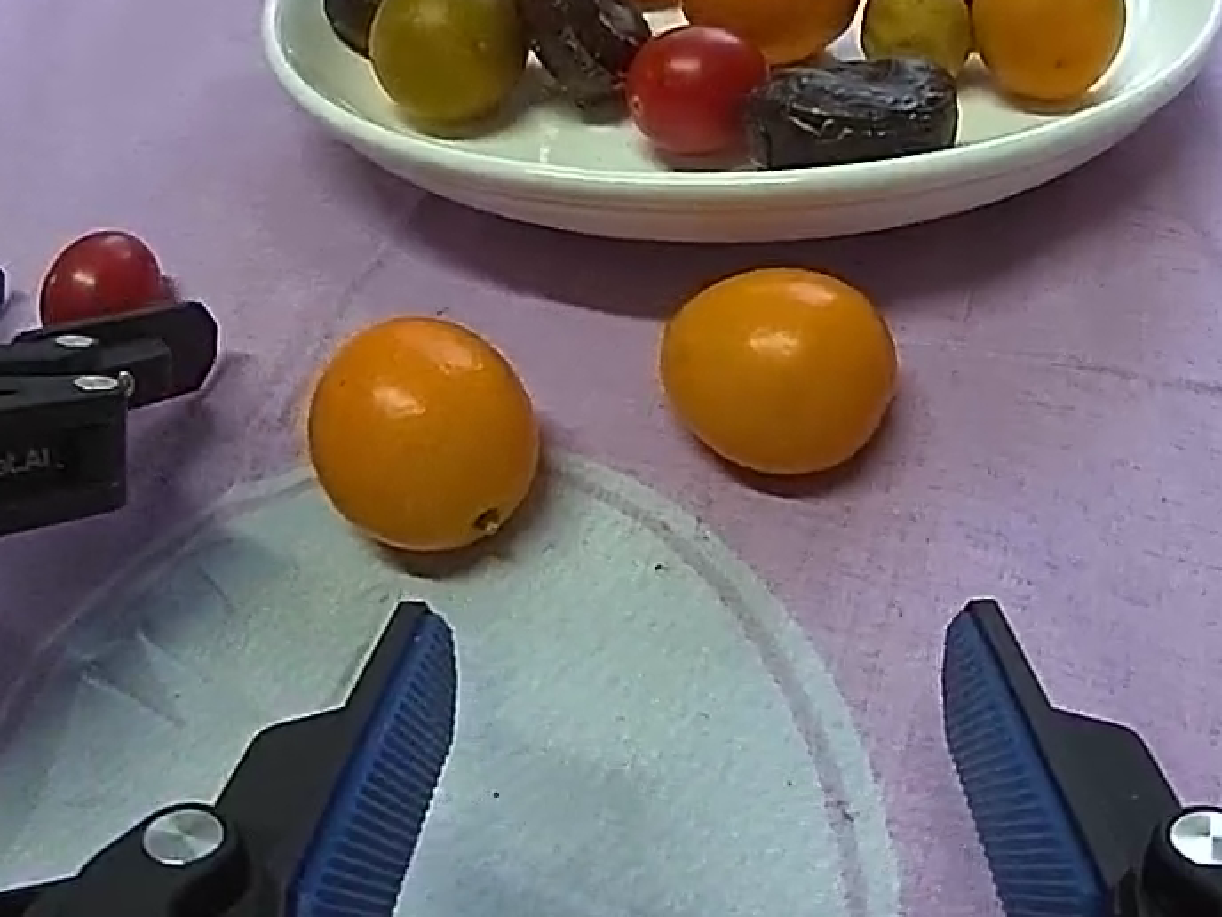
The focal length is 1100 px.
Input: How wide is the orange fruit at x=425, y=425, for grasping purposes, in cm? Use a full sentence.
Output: From the image, the width of the orange fruit at x=425, y=425 is estimated at 4.0 centimetres.
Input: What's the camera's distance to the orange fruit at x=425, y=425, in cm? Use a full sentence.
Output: The range from the camera to the orange fruit at x=425, y=425 is 16.8 centimetres.
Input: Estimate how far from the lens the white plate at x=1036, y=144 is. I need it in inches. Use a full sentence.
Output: The estimated depth of the white plate at x=1036, y=144 from the camera is 7.5 inches.
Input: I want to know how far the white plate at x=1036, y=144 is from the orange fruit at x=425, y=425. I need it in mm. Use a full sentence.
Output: Measured point to point, the white plate at x=1036, y=144 and the orange fruit at x=425, y=425 are 118 millimetres apart.
